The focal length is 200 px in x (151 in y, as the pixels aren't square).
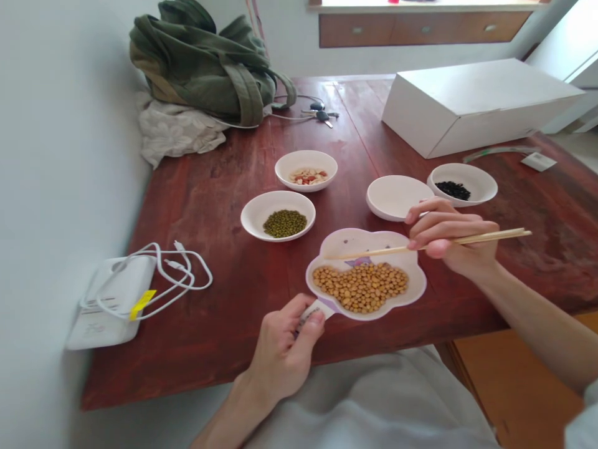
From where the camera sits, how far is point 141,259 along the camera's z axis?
1.139 ft

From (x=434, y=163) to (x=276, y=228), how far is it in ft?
1.350

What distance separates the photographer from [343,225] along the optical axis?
361 millimetres

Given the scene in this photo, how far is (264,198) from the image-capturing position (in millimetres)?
349

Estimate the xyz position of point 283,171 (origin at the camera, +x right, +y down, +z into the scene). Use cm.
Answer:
(-2.9, -13.9, 39.8)

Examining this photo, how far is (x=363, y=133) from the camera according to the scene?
1.611ft

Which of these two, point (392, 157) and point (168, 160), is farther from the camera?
point (168, 160)

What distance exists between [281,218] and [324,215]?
3.21 inches

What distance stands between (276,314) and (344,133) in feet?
1.783

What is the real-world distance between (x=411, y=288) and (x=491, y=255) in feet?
0.342

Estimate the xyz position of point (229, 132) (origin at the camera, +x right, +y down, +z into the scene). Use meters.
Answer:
(-0.175, -0.309, 0.527)

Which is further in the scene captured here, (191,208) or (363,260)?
(191,208)

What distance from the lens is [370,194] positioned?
325mm

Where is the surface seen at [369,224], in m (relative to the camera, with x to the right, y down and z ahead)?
(0.130, 0.000, 0.353)

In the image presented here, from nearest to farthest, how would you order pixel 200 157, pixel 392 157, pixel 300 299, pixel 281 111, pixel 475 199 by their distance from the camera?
pixel 300 299, pixel 475 199, pixel 392 157, pixel 200 157, pixel 281 111

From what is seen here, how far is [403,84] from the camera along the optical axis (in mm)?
391

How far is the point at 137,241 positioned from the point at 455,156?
716mm

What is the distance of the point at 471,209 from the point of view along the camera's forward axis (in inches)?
13.81

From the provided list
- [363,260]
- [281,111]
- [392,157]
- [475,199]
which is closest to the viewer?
[363,260]

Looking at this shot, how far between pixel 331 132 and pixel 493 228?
47.5cm

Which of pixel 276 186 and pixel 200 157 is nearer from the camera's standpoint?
pixel 276 186

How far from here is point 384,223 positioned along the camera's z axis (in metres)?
0.352

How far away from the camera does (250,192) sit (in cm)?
42.5
